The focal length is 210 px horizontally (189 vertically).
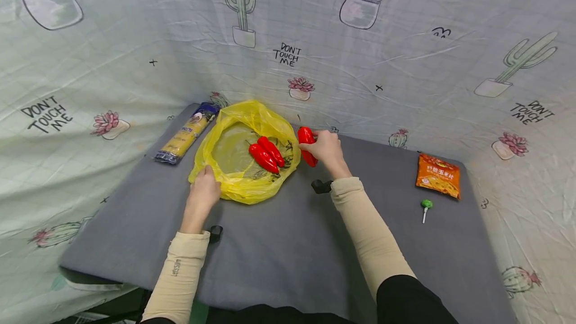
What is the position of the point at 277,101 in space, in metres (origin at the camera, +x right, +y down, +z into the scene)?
(-0.043, -0.228, 0.696)

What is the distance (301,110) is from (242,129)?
0.212 metres

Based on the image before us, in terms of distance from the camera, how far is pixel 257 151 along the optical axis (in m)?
0.631

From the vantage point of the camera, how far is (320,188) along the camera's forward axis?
1.597ft

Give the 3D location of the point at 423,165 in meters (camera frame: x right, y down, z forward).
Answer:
(0.435, 0.005, 0.689)

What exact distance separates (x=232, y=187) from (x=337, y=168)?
10.81 inches

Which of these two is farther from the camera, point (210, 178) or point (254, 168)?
point (254, 168)

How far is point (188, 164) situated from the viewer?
2.003 ft

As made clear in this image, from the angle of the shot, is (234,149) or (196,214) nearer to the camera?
(196,214)

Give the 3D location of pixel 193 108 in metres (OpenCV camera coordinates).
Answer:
(-0.367, -0.232, 0.799)

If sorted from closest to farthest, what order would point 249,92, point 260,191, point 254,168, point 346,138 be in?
point 260,191, point 254,168, point 249,92, point 346,138

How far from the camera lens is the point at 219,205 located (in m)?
0.556

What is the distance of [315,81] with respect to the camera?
60.8cm

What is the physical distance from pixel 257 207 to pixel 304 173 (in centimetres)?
17.9

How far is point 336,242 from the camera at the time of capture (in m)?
0.537

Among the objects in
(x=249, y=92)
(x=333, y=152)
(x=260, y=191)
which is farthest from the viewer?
(x=249, y=92)

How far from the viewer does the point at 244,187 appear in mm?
552

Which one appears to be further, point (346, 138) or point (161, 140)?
point (346, 138)

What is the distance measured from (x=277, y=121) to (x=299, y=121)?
0.102 metres

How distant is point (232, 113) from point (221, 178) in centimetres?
25.7

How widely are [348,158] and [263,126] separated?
1.010ft

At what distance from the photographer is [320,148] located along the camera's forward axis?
0.481 m

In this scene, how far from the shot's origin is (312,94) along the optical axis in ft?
2.115
